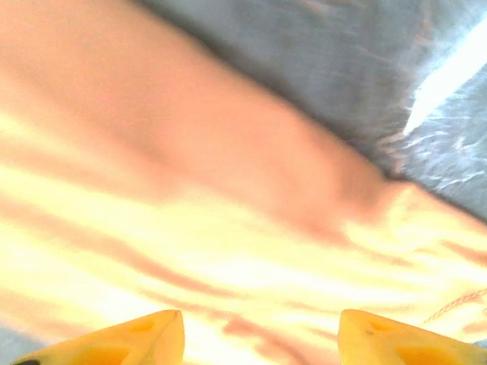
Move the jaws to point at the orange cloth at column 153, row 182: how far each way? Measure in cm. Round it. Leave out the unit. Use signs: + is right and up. -4, 2
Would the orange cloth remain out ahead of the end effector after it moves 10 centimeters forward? no
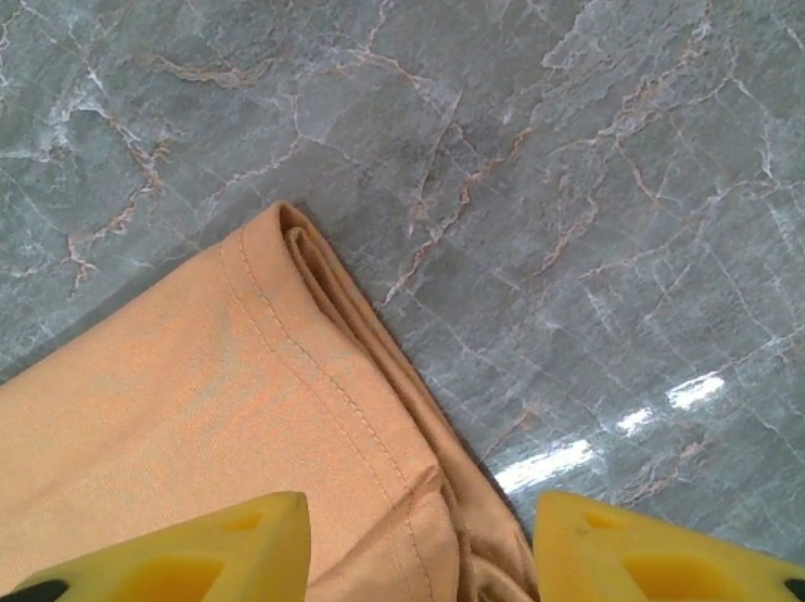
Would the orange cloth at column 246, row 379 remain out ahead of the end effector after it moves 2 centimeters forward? yes
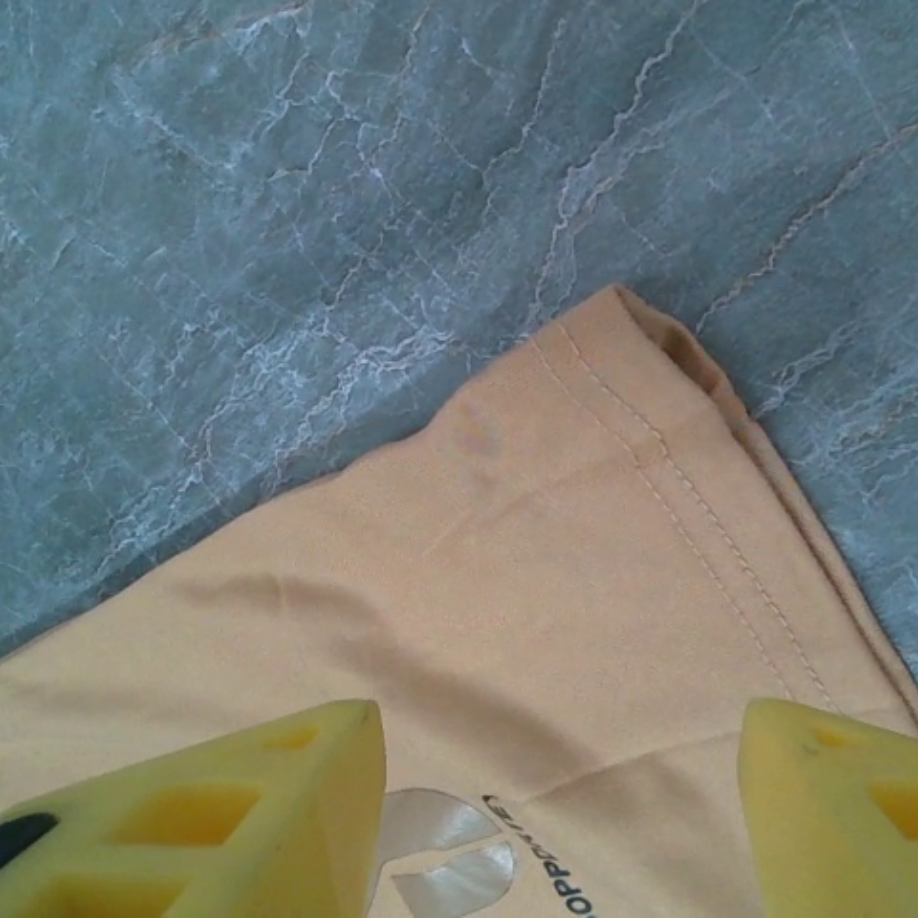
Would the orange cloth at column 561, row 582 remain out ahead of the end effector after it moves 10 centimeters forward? no
